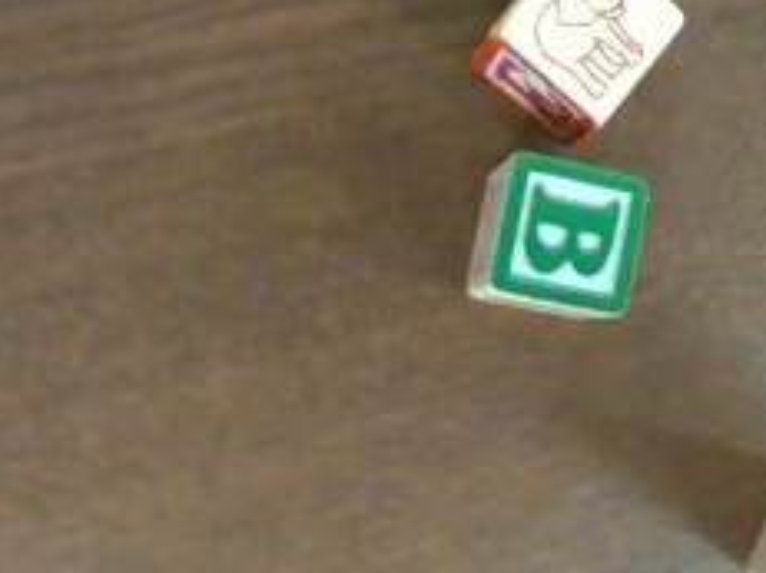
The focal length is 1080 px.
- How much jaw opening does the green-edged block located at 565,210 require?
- Probably around 3.4 centimetres.
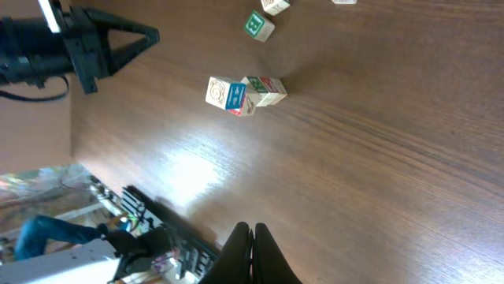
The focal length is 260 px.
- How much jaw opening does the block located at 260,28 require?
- Probably around 4.1 centimetres.
